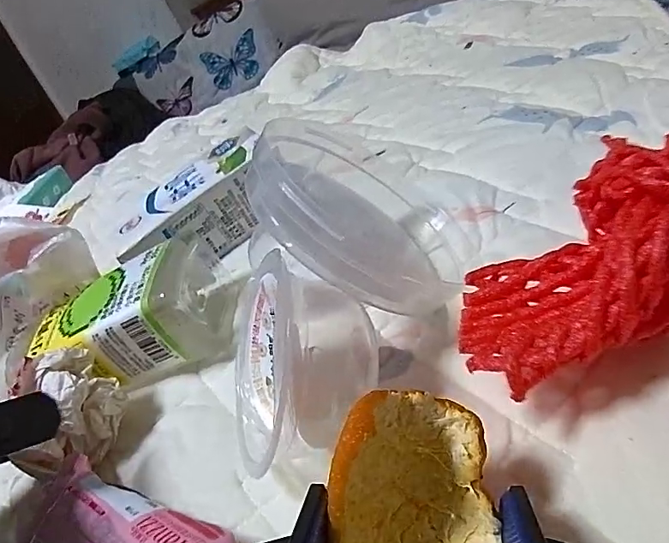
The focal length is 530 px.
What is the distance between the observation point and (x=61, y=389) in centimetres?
20.2

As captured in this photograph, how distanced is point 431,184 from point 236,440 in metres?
0.156

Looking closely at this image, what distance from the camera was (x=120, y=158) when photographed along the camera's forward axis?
698 mm

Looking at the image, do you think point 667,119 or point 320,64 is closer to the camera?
point 667,119

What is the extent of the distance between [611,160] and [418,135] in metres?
0.182

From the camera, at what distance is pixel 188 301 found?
228 millimetres

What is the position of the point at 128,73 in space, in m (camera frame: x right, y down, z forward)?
(-0.816, -0.796, 1.862)

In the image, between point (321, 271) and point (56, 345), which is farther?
point (56, 345)

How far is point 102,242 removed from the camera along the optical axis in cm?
46.2

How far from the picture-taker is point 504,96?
0.315 meters

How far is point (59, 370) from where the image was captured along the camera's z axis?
8.20 inches

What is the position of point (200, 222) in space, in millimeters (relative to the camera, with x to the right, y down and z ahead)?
(-75, -29, 290)

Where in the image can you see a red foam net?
(626, 267)

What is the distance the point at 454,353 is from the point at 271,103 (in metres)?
0.413

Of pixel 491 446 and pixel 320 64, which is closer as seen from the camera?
pixel 491 446

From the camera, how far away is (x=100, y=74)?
200.7 centimetres

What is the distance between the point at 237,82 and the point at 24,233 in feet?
4.984

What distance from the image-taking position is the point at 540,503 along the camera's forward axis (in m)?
0.122
